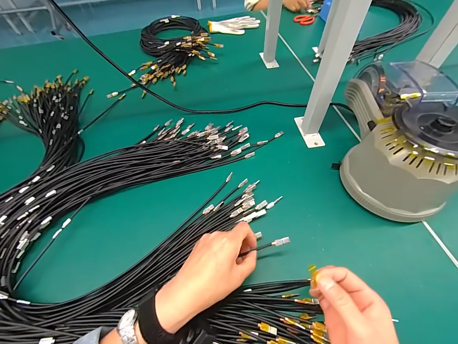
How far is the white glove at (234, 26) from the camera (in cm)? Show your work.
Opposite edges: (209, 29), (260, 22)
Actual size: about 20.6 cm
Size in pixels = sqrt((260 - 209)^2 + (29 - 22)^2) = 51 px
Focal length: about 210 px
Distance from the camera = focal length * actual size / size in pixels = 210 * 20.6 / 51 = 84.8 cm
